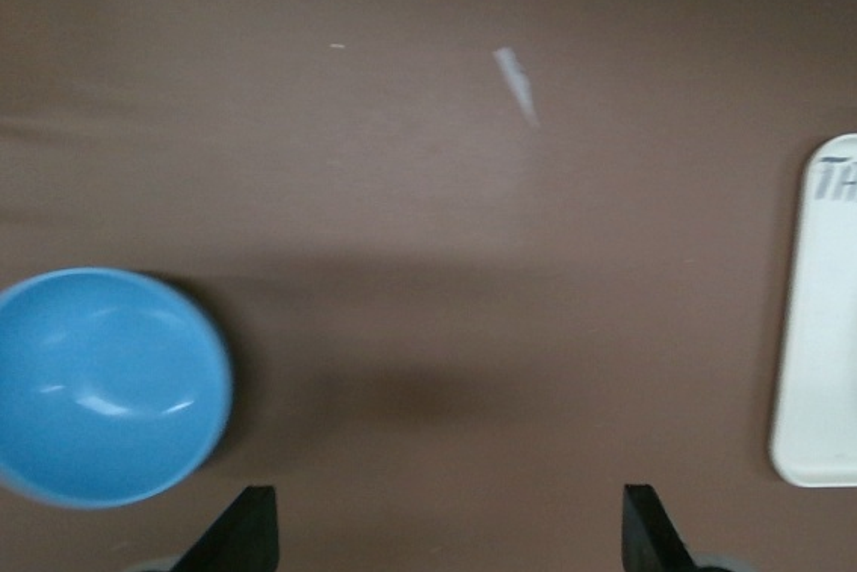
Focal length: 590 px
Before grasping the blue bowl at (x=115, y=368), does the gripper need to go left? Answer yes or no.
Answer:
yes
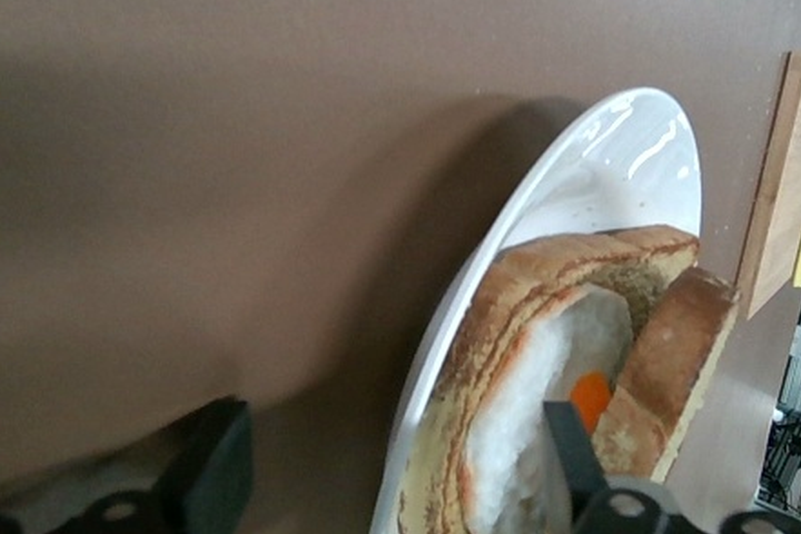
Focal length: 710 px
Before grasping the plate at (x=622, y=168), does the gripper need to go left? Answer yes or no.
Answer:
no
